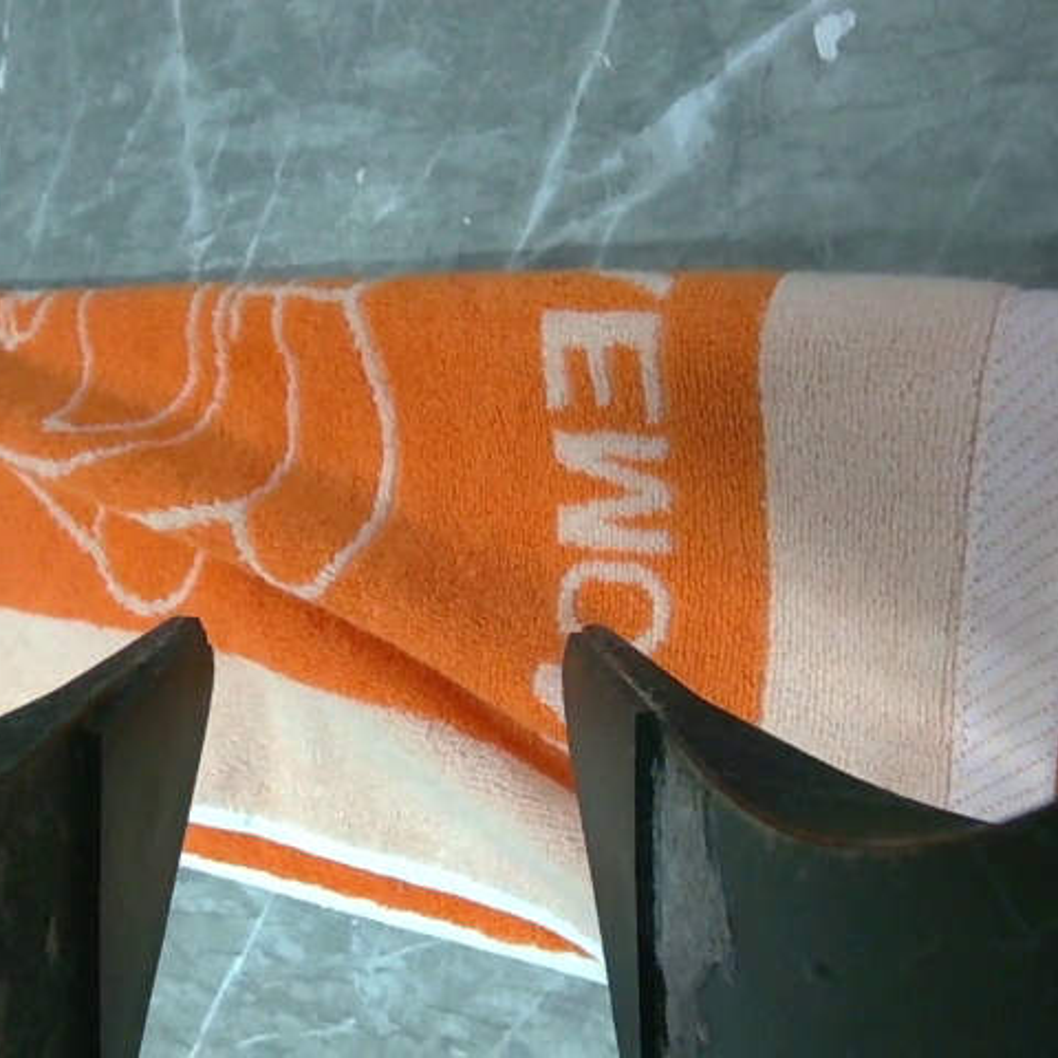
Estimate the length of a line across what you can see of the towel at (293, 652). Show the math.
Real span ≈ 16.4 cm
Edge pixels: (291, 890), (298, 282)
Apparent span = √((298 - 291)² + (890 - 282)²) = 608 px
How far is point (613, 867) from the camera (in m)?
0.108
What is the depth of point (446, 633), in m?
0.221
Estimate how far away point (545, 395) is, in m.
0.211
